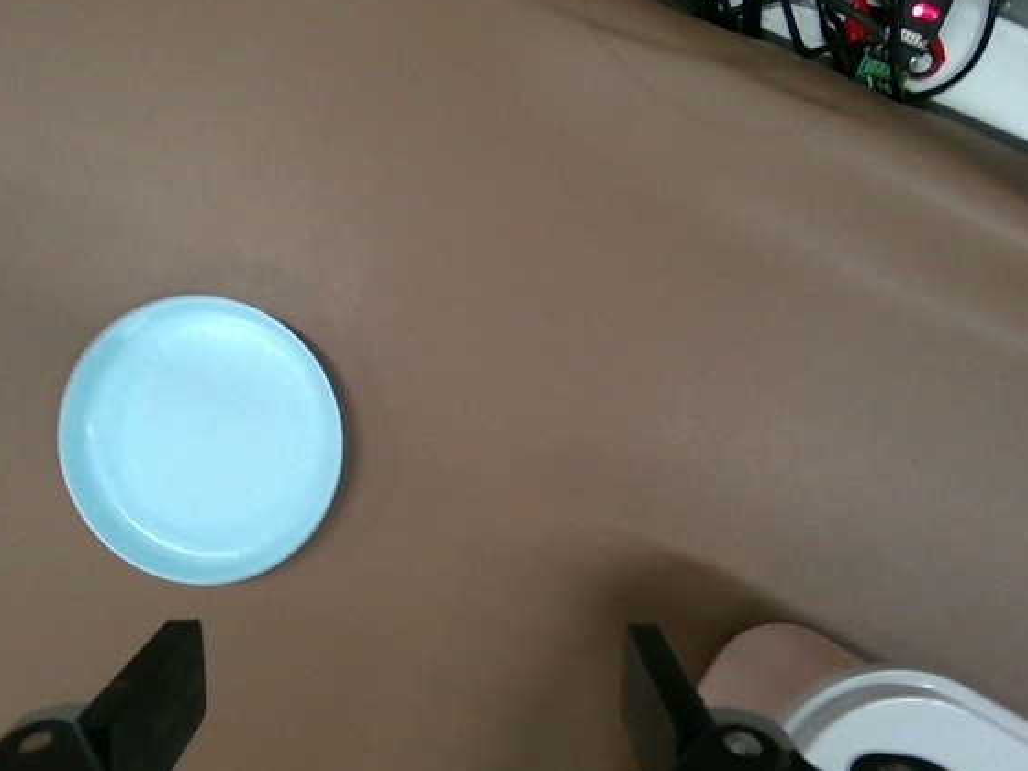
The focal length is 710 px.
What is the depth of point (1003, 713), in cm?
32.3
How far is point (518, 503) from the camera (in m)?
0.469
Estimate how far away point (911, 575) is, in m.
0.462
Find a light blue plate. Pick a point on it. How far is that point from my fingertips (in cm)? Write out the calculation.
Where the fingertips would meet: at (412, 662), depth ≈ 16.4 cm
Light blue plate: at (201, 435), depth ≈ 46.6 cm
Ahead = object depth - fingertip depth = 46.6 - 16.4 = 30.2 cm
Right of the fingertips ≈ -15.8 cm
Down from the fingertips ≈ -3.4 cm
Distance = sqrt(ahead^2 + right^2 + down^2) = sqrt(30.2^2 + (-15.8)^2 + (-3.4)^2) = 34.3 cm
